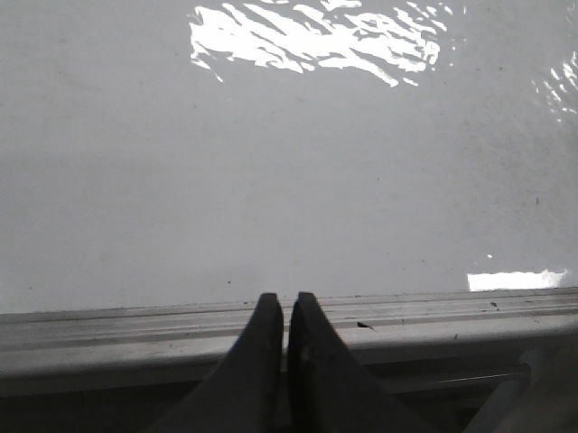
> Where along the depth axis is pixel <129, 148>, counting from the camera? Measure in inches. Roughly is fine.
~6 inches
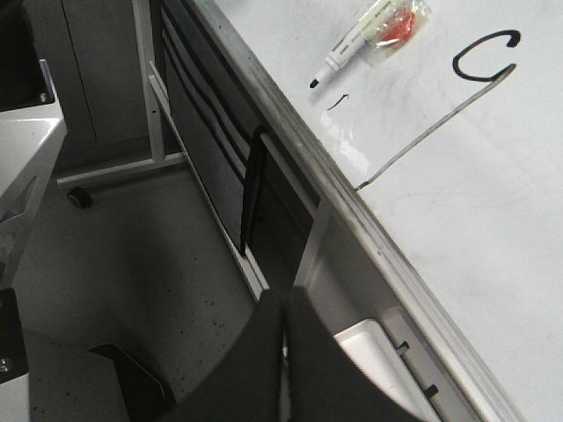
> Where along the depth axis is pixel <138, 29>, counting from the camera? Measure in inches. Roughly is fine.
~38 inches
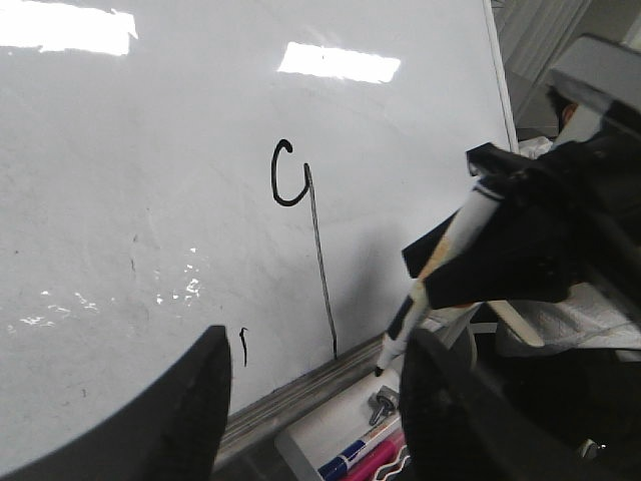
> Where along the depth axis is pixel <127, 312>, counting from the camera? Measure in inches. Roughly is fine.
~9 inches
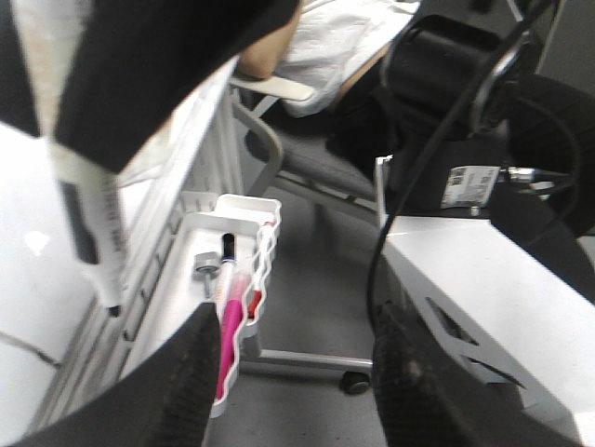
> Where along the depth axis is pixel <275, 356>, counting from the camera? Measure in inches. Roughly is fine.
~45 inches
